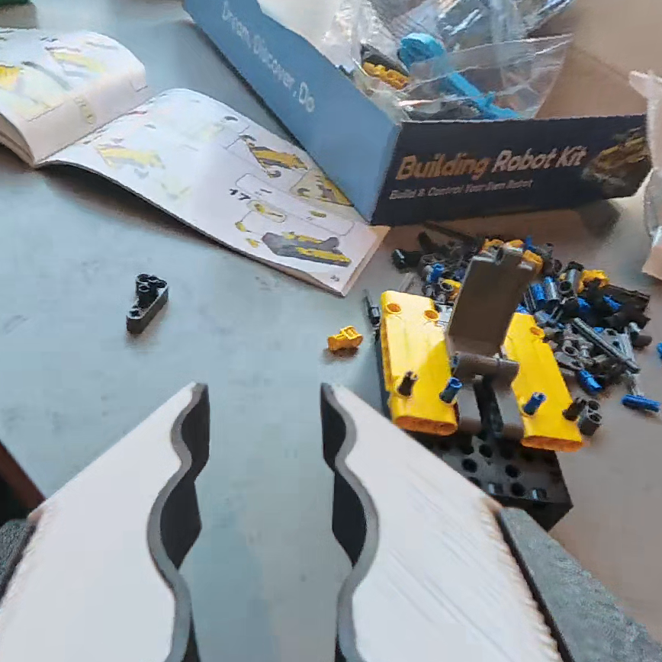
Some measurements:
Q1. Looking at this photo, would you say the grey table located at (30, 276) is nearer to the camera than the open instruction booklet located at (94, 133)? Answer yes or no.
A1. yes

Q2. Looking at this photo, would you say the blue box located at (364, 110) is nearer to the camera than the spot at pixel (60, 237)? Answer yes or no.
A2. no

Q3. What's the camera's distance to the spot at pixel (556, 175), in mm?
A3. ~427 mm

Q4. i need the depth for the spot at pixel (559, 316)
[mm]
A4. ~342 mm

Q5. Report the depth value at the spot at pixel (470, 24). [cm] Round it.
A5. ~46 cm

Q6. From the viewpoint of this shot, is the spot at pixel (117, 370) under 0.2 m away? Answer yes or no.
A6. no

